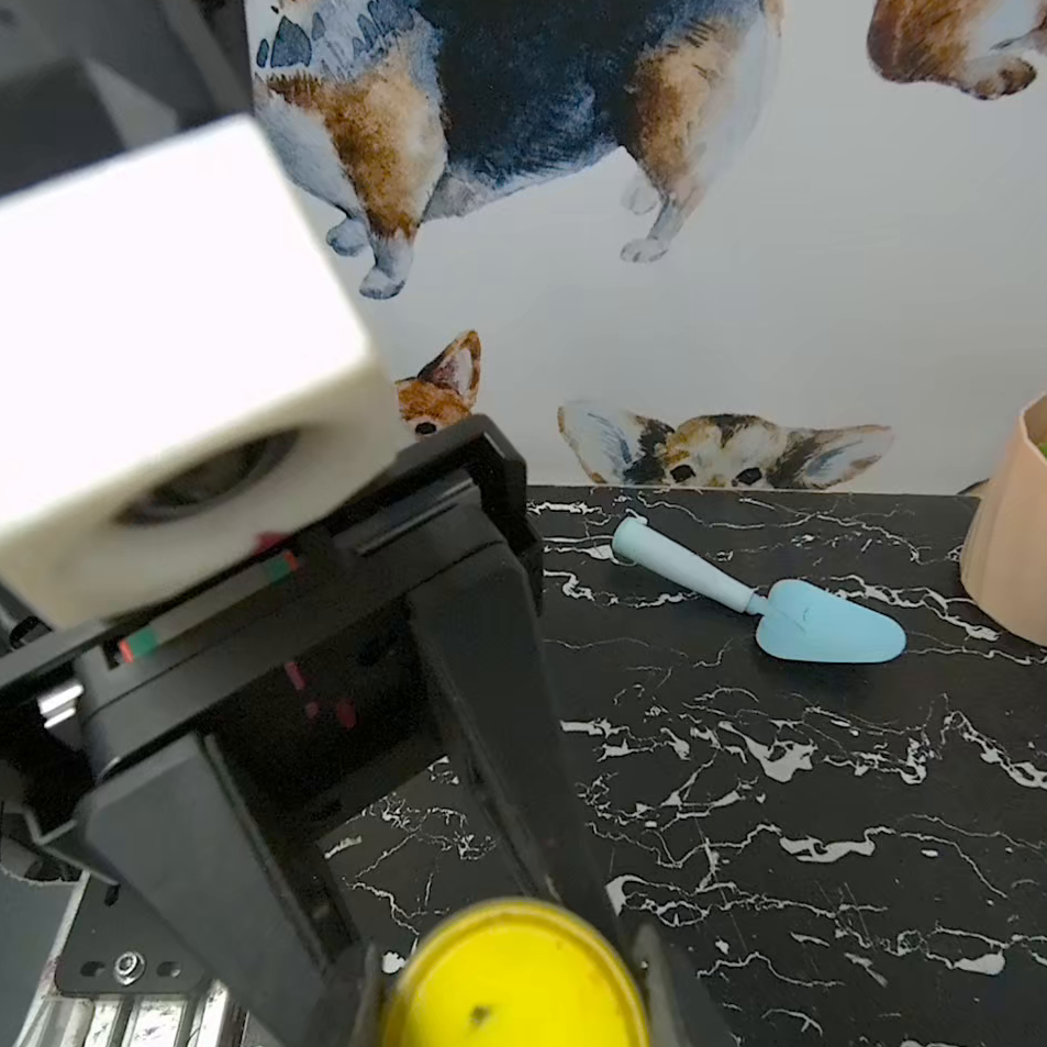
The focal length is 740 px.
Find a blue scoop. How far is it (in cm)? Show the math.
Pixel: (815, 627)
Edge pixels: (613, 550), (890, 658)
Span in the image = sqrt((890 - 613)**2 + (658 - 550)**2) = 297 px
Physical span ~ 18.9 cm
Depth = focal length * physical span / span in the image = 740 * 18.9 / 297 = 47.1 cm
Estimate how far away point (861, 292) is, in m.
0.540
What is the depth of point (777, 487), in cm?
66.4
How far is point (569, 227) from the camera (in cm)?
50.8
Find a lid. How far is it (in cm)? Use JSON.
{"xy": [515, 1039], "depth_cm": 8.2}
